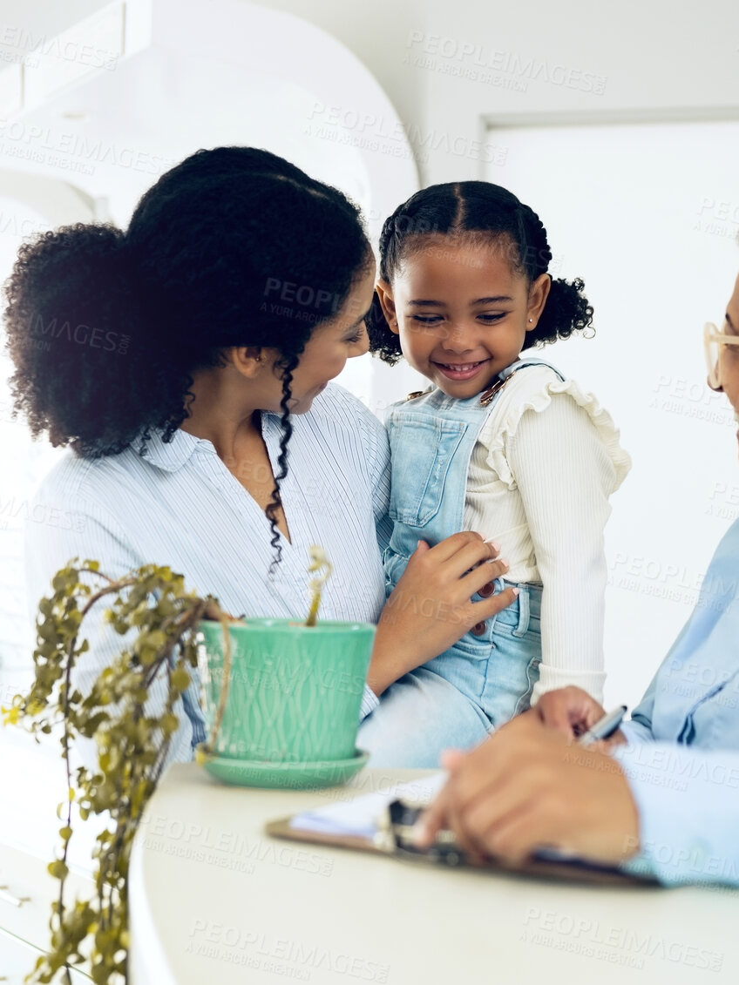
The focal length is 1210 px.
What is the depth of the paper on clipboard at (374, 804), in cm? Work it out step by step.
Edges: (290, 826), (444, 781)
Actual span ≈ 10.6 cm
Span in the image = sqrt((444 - 290)^2 + (826 - 781)^2) = 160 px
Depth = focal length * actual span / span in the image = 1210 * 10.6 / 160 = 80.2 cm
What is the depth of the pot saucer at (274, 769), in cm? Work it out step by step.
Edges: (206, 771), (364, 767)
Actual span ≈ 12.6 cm
Span in the image = sqrt((364 - 206)^2 + (771 - 767)^2) = 158 px
Depth = focal length * actual span / span in the image = 1210 * 12.6 / 158 = 96.5 cm
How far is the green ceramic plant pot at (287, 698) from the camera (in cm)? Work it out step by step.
Edges: (201, 690), (366, 690)
Actual span ≈ 13.1 cm
Span in the image = 366 - 201 = 165 px
Depth = focal length * actual span / span in the image = 1210 * 13.1 / 165 = 96.1 cm
